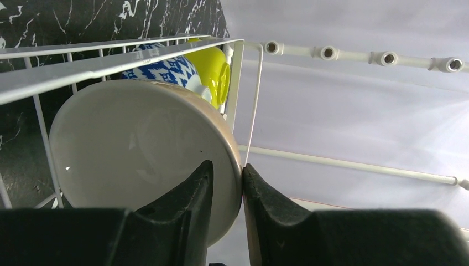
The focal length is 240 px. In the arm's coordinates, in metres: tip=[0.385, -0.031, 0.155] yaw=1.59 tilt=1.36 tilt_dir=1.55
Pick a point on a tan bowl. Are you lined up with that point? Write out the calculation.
Tan bowl: pixel (138, 149)
Spot straight below the gripper: (114, 142)
Error right in the picture ~ 0.005 m
Error up in the picture ~ -0.010 m
Picture right, in the arm's axes = (cos(yaw), sin(yaw)) = (cos(1.59), sin(1.59)) = (-0.019, 1.000)
Picture up, in the arm's axes = (-sin(yaw), cos(yaw)) = (-1.000, -0.019)
Move = error right * picture right + error up * picture up = 0.005 * (-0.019, 1.000) + (-0.010) * (-1.000, -0.019) = (0.010, 0.005) m
Target = tip + move = (0.385, -0.031) + (0.010, 0.005) = (0.395, -0.026) m
Distance to move = sqrt(0.010**2 + 0.005**2) = 0.011 m
Lined up (within 0.02 m)? 0.011 < 0.02, so yes
